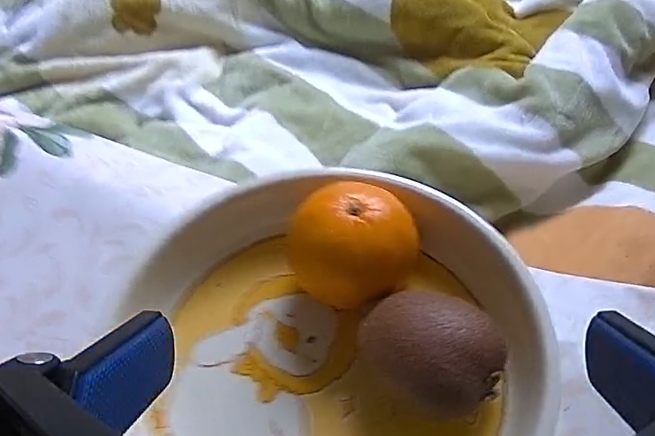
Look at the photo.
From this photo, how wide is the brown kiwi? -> Probably around 5.9 centimetres.
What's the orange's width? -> 5.6 centimetres or so.
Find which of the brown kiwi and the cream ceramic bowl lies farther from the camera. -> The cream ceramic bowl is the farther one.
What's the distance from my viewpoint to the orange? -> Maybe 27.2 centimetres.
